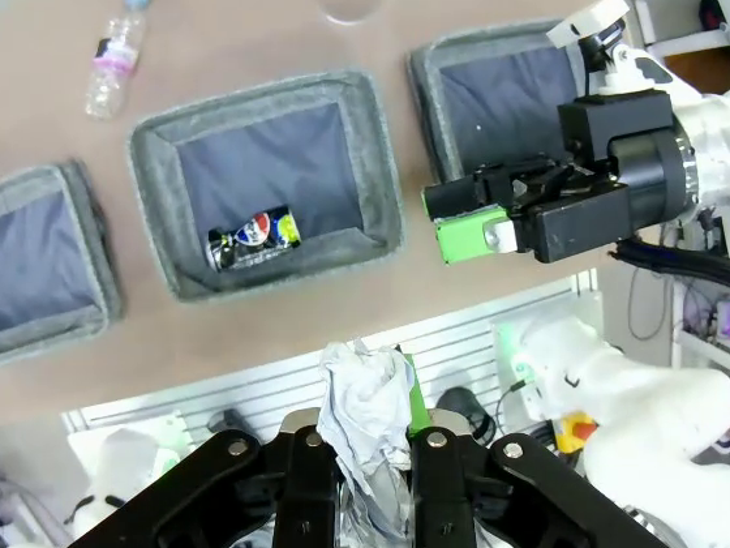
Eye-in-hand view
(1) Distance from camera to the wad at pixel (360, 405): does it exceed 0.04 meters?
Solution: Yes.
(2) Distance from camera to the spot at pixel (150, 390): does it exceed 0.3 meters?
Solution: Yes.
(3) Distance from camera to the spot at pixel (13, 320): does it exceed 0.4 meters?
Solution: Yes.
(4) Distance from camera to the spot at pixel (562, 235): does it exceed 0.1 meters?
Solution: Yes.
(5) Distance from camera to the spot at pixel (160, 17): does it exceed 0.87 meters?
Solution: No.
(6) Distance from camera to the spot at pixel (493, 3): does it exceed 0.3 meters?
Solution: Yes.
